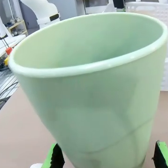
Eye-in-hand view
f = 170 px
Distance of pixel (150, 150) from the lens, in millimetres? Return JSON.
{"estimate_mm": 187}

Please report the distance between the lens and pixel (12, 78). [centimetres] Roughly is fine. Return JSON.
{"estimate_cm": 75}

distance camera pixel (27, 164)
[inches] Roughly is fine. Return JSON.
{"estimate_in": 8}

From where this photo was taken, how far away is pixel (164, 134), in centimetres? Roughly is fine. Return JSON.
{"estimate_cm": 20}

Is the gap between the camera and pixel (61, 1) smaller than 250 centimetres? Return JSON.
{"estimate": false}

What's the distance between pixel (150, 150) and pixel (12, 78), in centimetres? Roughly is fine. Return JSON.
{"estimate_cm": 71}

